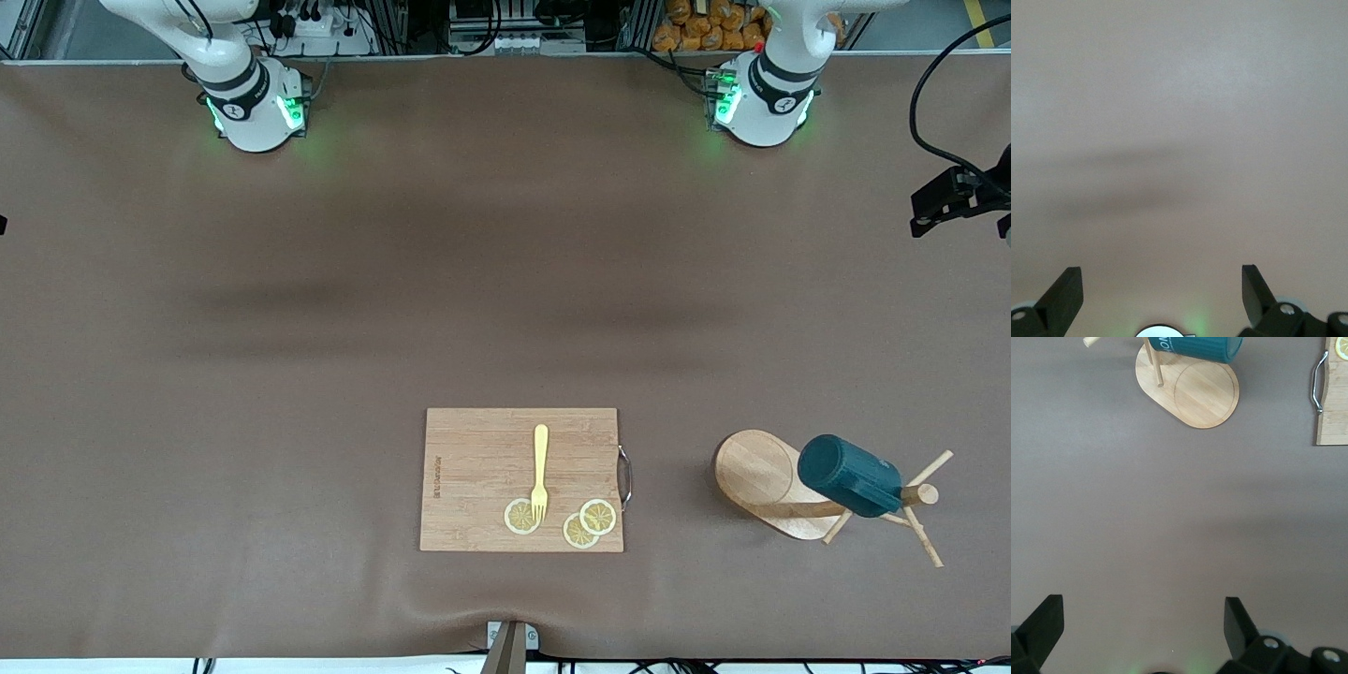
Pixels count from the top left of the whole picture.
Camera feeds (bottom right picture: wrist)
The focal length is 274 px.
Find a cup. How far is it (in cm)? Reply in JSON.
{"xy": [1201, 348], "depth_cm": 29.8}
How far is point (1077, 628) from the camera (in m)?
0.671
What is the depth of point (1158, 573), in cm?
63.4
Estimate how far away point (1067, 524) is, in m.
0.618
